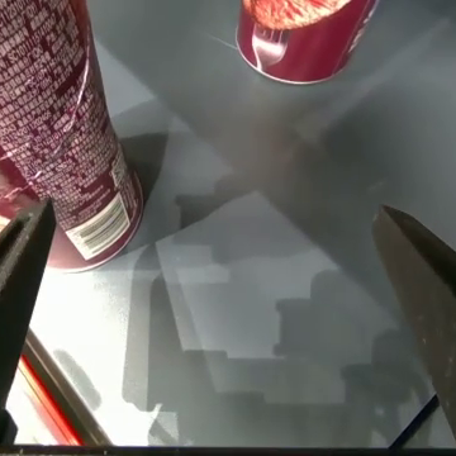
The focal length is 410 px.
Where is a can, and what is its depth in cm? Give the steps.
Pixel: (297, 33)
Opposite edges: (237, 41), (357, 41)
Span in the image = 357 - 237 = 120 px
Real span ≈ 6.3 cm
Depth = focal length * real span / span in the image = 410 * 6.3 / 120 = 21.5 cm
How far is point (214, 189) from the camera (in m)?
0.208
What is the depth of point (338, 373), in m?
0.171
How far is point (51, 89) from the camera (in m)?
0.092
